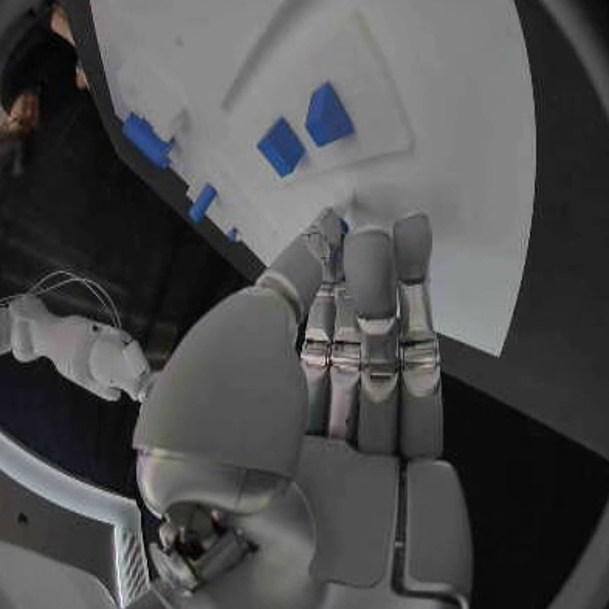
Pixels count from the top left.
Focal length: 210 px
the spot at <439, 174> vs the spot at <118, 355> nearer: spot at <439, 174>
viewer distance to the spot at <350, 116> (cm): 7.9
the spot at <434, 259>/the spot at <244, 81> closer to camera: spot at <244, 81>
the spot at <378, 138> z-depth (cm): 8.0
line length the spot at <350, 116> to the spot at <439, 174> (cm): 4.6
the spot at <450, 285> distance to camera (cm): 13.1
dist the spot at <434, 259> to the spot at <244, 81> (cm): 14.6
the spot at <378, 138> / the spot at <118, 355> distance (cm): 40.8
